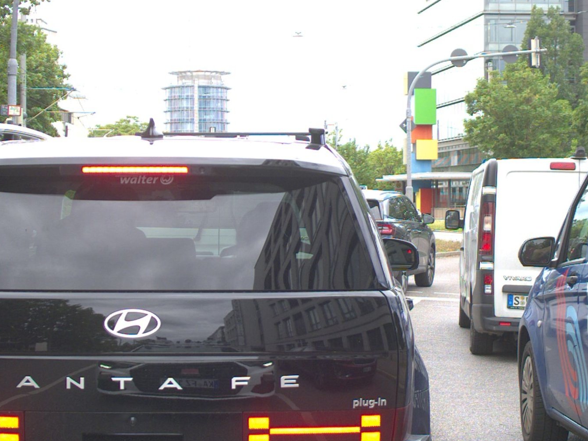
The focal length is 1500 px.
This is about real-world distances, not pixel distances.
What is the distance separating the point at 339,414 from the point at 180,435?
47 cm

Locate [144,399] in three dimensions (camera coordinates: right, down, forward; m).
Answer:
(-0.44, 0.52, 4.37)

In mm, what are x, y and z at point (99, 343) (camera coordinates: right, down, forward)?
(-559, 349, 4301)

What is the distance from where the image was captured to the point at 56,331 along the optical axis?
174 inches

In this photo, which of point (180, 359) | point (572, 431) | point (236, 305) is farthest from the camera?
point (572, 431)

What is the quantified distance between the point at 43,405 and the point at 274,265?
0.79 m

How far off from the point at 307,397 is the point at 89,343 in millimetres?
650

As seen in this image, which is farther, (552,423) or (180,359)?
(552,423)

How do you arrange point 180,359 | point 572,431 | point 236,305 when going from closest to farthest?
point 180,359 → point 236,305 → point 572,431

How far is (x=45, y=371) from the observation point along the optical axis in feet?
14.3

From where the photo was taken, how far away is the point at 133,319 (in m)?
4.29

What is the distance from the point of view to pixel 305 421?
4380mm

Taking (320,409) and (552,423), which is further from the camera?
(552,423)

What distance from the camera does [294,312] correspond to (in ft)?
14.4

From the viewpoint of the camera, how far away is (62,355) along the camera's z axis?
170 inches

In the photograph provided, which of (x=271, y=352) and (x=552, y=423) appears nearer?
(x=271, y=352)

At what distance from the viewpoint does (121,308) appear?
430cm

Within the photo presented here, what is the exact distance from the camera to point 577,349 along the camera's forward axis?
7945 millimetres

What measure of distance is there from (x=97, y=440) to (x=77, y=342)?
0.94 feet

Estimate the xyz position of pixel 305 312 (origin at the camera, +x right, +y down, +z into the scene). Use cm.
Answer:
(3, 27, 442)

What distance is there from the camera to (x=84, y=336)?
14.0 feet

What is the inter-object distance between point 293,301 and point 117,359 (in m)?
0.53

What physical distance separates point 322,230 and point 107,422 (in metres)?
0.95
